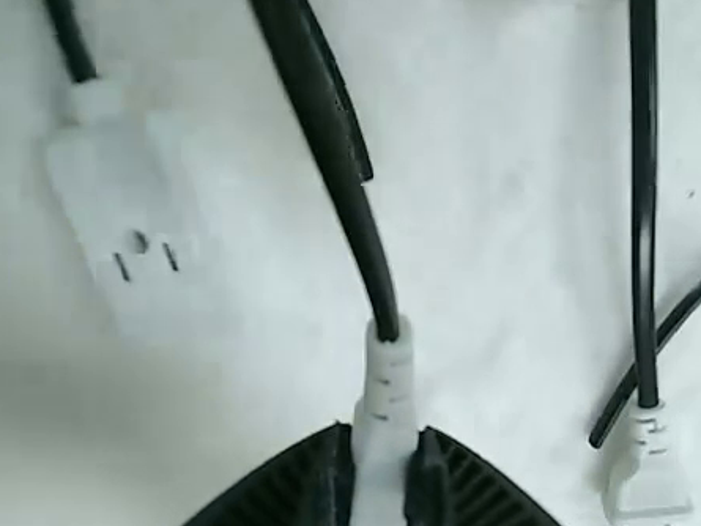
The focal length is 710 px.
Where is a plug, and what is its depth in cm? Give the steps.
Pixel: (648, 492)
Edges: (607, 490), (682, 471)
Apparent size = √((682 - 607)² + (490 - 471)²) = 77 px
Real size ≈ 2.0 cm
Depth = focal length · real size / apparent size = 710 · 2.0 / 77 = 18.4 cm
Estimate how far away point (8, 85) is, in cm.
15.1
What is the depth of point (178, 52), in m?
0.15
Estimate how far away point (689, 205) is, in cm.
16.1
